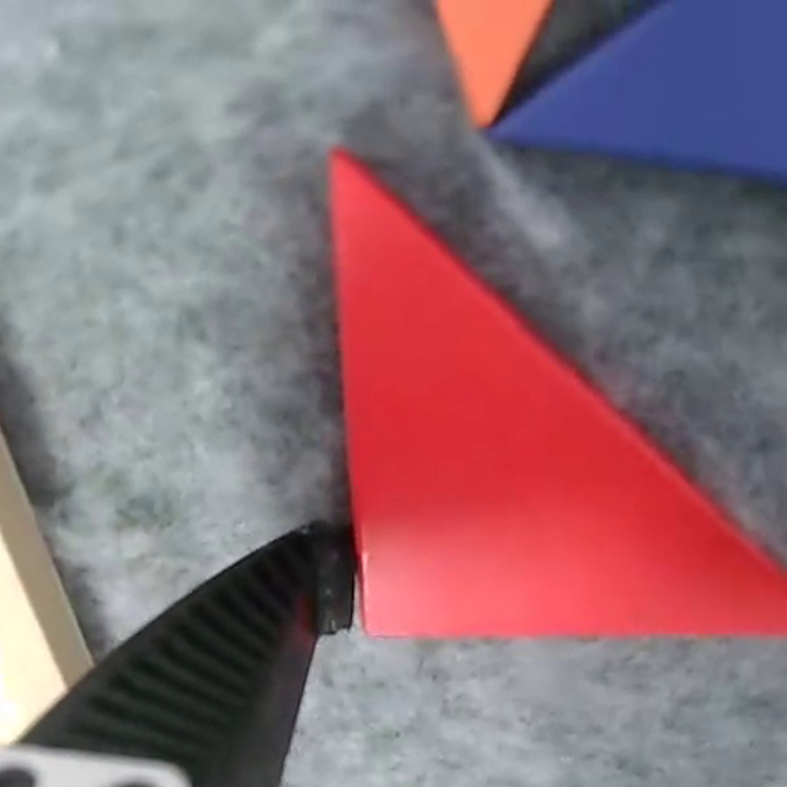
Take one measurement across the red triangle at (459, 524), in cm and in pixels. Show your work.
Real size ≈ 4.8 cm
Endpoints: (363, 626), (591, 386)
Size in the image = √((591 - 363)² + (626 - 386)²) = 331 px
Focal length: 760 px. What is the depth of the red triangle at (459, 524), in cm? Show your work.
Distance = focal length · real size / size in the image = 760 · 4.8 / 331 = 11.0 cm
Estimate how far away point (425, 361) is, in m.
0.10
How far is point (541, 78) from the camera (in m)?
0.09
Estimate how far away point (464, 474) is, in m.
0.10
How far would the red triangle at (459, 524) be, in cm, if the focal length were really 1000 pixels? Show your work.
Distance = focal length · real size / size in the image = 1000 · 4.8 / 331 = 14.5 cm
